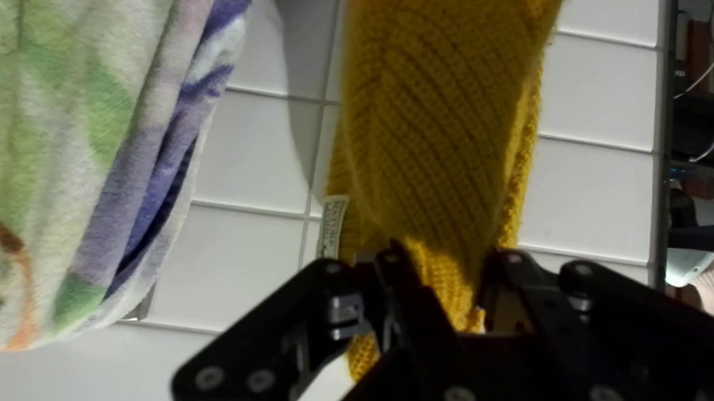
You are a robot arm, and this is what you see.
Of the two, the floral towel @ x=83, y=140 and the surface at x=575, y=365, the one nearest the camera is the surface at x=575, y=365.
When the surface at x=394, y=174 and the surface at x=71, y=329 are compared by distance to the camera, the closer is the surface at x=394, y=174.
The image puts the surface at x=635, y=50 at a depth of 10.9 inches.
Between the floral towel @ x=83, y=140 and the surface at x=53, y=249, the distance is 1.7 inches.
